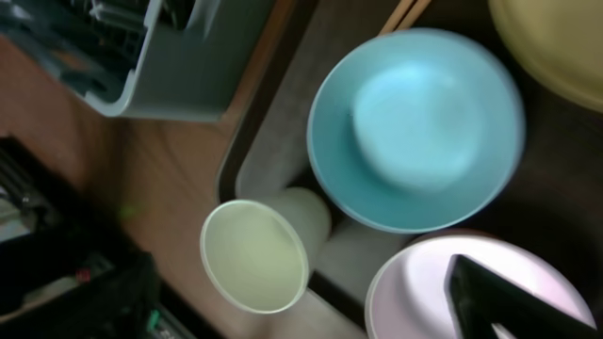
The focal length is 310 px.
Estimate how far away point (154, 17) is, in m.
0.178
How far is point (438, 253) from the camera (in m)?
0.216
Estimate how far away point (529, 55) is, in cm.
18.4
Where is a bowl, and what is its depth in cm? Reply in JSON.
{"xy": [415, 122], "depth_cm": 21.7}
